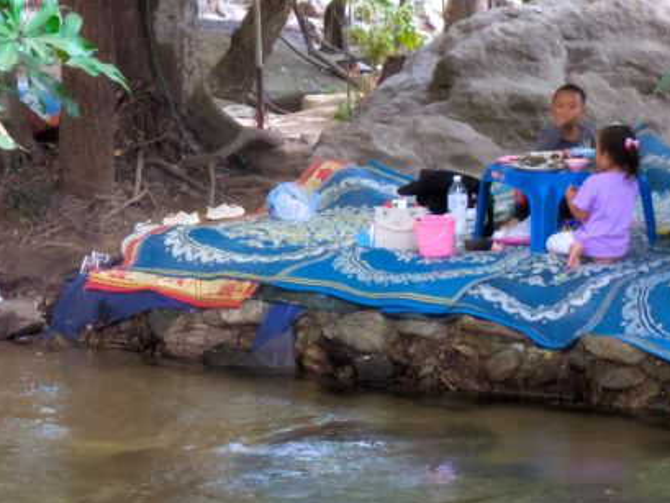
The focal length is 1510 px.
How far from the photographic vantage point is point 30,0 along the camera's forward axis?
11751 mm

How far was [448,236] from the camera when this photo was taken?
23.9 ft

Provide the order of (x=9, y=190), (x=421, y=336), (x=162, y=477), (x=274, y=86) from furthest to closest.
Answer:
(x=274, y=86) > (x=9, y=190) > (x=421, y=336) > (x=162, y=477)

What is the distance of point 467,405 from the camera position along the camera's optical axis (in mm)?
6651

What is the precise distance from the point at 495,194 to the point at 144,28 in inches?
104

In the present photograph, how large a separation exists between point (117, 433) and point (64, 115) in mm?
3018

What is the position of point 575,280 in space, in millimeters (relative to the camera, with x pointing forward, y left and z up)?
(6669, -1059, -129)

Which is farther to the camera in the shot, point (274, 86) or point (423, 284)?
point (274, 86)

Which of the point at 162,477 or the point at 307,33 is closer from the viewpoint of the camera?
the point at 162,477

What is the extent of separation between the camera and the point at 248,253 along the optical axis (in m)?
7.60

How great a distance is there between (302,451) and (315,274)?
1355mm

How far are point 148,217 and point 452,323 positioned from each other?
2.70 m

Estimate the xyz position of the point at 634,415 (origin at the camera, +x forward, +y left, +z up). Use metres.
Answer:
(6.37, -1.25, -0.68)

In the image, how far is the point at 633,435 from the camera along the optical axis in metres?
6.15

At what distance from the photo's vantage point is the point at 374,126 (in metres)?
9.59

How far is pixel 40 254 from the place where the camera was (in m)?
8.45

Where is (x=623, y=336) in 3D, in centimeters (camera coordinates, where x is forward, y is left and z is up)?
(633, -120, -35)

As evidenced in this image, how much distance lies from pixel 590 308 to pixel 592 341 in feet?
0.48

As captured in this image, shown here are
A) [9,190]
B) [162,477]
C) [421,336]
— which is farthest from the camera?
[9,190]

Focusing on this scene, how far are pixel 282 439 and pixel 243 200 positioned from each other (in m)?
3.36

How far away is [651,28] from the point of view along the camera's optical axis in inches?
408

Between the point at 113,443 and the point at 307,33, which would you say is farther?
the point at 307,33

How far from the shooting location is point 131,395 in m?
6.91
